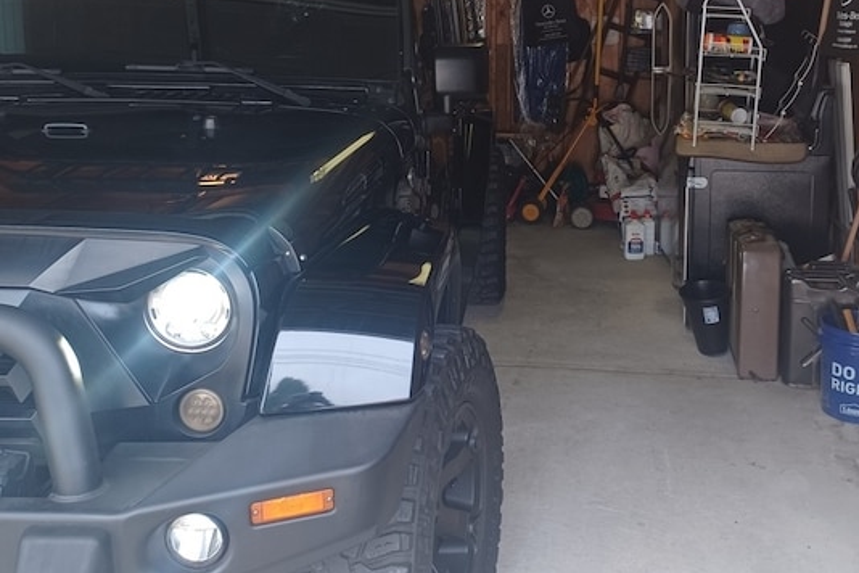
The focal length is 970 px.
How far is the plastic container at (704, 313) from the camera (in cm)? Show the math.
Edges: (701, 279), (712, 357)
Actual size: about 36.4 cm
Apparent size = sqrt((712 - 701)^2 + (357 - 279)^2) = 79 px
Distance = focal length * actual size / apparent size = 970 * 36.4 / 79 = 446.9 cm
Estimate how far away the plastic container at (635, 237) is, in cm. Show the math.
Edges: (634, 219), (634, 261)
Actual size: about 27.3 cm
Apparent size = 261 - 219 = 42 px
Distance = focal length * actual size / apparent size = 970 * 27.3 / 42 = 630.5 cm
